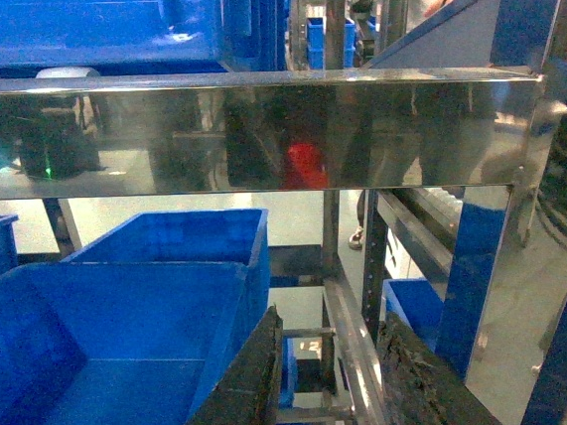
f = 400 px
The image puts the shelf rail at <353, 361> at a depth of 61.6cm.
The distance between the lens and the point at <448, 333> is 20.6cm.
The distance from the camera to the point at <554, 40> is 12.9cm.
Checking the point at <229, 409> against the point at <326, 243>, the farther from the camera turns out to be the point at <326, 243>.
The point at <454, 262> has a depth from the camera of 19.7cm.
The camera sees the point at <495, 238> at a depth of 16.0cm.
